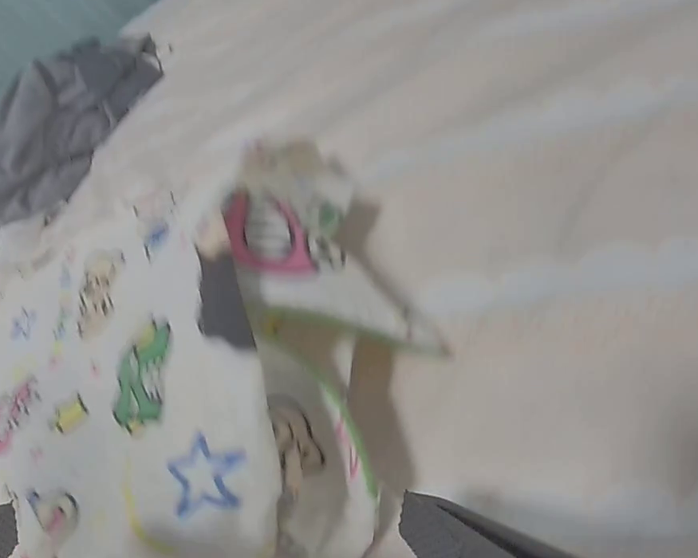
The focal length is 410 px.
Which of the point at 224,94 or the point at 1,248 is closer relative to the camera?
the point at 224,94

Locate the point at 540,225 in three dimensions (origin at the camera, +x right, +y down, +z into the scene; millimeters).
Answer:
(65, -18, 143)

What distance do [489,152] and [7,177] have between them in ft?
1.713

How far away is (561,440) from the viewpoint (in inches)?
4.35

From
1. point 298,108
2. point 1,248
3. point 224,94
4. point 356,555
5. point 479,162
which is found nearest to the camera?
point 356,555

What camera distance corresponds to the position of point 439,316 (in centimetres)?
14.1

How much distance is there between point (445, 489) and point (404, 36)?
0.264m

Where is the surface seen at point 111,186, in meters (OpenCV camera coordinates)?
(-0.242, -0.102, 0.379)

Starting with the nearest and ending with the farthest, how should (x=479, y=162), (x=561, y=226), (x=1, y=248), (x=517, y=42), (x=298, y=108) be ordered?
(x=561, y=226) < (x=479, y=162) < (x=517, y=42) < (x=298, y=108) < (x=1, y=248)

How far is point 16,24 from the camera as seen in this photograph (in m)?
1.165

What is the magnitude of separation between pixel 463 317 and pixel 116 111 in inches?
22.47

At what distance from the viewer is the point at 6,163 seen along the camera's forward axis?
0.386 meters

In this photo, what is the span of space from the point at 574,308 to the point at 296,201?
0.103 meters

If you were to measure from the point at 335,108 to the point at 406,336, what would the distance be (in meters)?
0.170

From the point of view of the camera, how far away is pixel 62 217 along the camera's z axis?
410mm

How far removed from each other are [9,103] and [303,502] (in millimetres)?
628

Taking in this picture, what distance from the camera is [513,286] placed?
0.137 metres

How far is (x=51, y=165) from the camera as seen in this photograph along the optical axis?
43.6 cm

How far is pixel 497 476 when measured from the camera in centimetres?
11.1

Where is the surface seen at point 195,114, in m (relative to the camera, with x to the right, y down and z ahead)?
(-0.138, -0.162, 0.366)

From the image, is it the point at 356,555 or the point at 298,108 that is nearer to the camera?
the point at 356,555

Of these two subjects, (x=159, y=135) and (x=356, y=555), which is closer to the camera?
(x=356, y=555)

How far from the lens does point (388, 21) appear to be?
28.5cm
